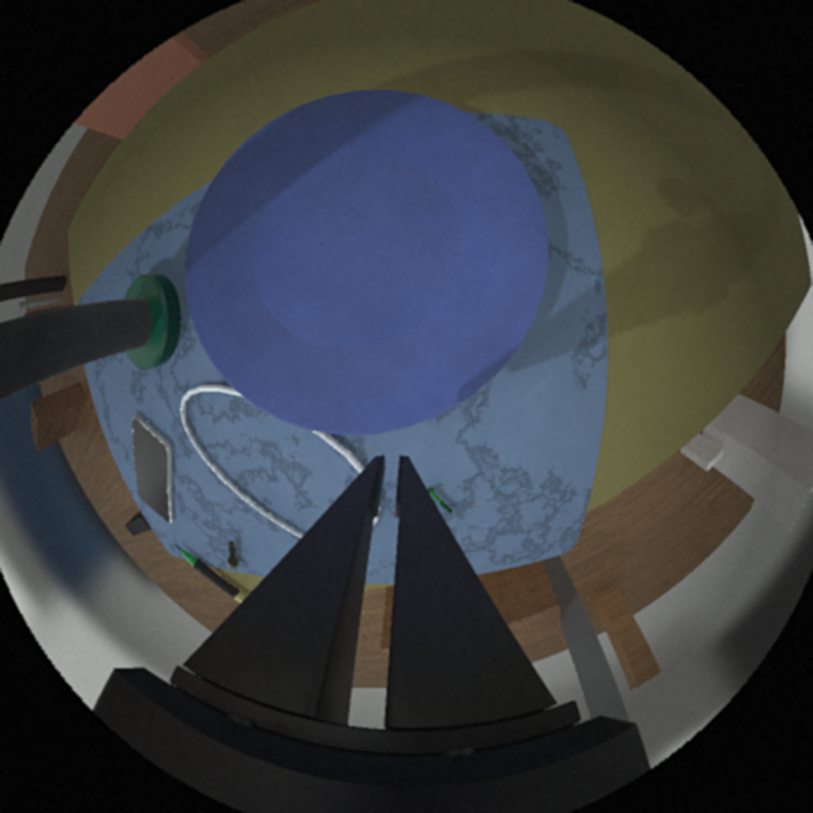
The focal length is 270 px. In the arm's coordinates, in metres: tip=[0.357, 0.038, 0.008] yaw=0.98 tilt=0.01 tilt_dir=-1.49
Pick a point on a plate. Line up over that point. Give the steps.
Plate: pixel (366, 262)
Going straight down, the gripper lands at: (398, 418)
Offset right in the image ≈ -0.018 m
Offset up in the image ≈ 0.110 m
Image right, in the arm's axes = (cos(yaw), sin(yaw)) = (cos(0.98), sin(0.98)) = (0.557, 0.830)
Image up, in the arm's axes = (-sin(yaw), cos(yaw)) = (-0.830, 0.557)
Move = offset right × image right + offset up × image up = -0.018 × (0.557, 0.830) + 0.110 × (-0.830, 0.557) = (-0.101, 0.046) m
Target = tip + move = (0.357, 0.038) + (-0.101, 0.046) = (0.256, 0.084) m
Distance to move = √((-0.101)² + 0.046²) = 0.111 m
Lined up before the move (within 0.02 m)? 0.111 ≥ 0.02, so no
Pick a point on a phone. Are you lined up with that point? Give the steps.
Phone: pixel (153, 468)
Going straight down, the gripper lands at: (398, 418)
Offset right in the image ≈ -0.297 m
Offset up in the image ≈ -0.064 m
Image right, in the arm's axes = (cos(yaw), sin(yaw)) = (cos(0.98), sin(0.98)) = (0.557, 0.830)
Image up, in the arm's axes = (-sin(yaw), cos(yaw)) = (-0.830, 0.557)
Move = offset right × image right + offset up × image up = -0.297 × (0.557, 0.830) + (-0.064) × (-0.830, 0.557) = (-0.112, -0.282) m
Target = tip + move = (0.357, 0.038) + (-0.112, -0.282) = (0.245, -0.244) m
Distance to move = √((-0.112)² + (-0.282)²) = 0.303 m
Lined up (within 0.02 m)? 0.303 ≥ 0.02, so no
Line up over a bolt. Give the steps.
Bolt: pixel (447, 508)
Going straight down, the gripper lands at: (398, 418)
Offset right in the image ≈ 0.040 m
Offset up in the image ≈ -0.081 m
Image right, in the arm's axes = (cos(yaw), sin(yaw)) = (cos(0.98), sin(0.98)) = (0.557, 0.830)
Image up, in the arm's axes = (-sin(yaw), cos(yaw)) = (-0.830, 0.557)
Move = offset right × image right + offset up × image up = 0.040 × (0.557, 0.830) + (-0.081) × (-0.830, 0.557) = (0.090, -0.012) m
Target = tip + move = (0.357, 0.038) + (0.090, -0.012) = (0.447, 0.026) m
Distance to move = √(0.090² + (-0.012)²) = 0.091 m
Lined up before the move (within 0.02 m)? 0.091 ≥ 0.02, so no
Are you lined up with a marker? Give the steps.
Marker: pixel (214, 577)
Going straight down, the gripper lands at: (398, 418)
Offset right in the image ≈ -0.284 m
Offset up in the image ≈ -0.255 m
Image right, in the arm's axes = (cos(yaw), sin(yaw)) = (cos(0.98), sin(0.98)) = (0.557, 0.830)
Image up, in the arm's axes = (-sin(yaw), cos(yaw)) = (-0.830, 0.557)
Move = offset right × image right + offset up × image up = -0.284 × (0.557, 0.830) + (-0.255) × (-0.830, 0.557) = (0.053, -0.378) m
Target = tip + move = (0.357, 0.038) + (0.053, -0.378) = (0.410, -0.340) m
Distance to move = √(0.053² + (-0.378)²) = 0.382 m
Lined up (within 0.02 m)? 0.382 ≥ 0.02, so no
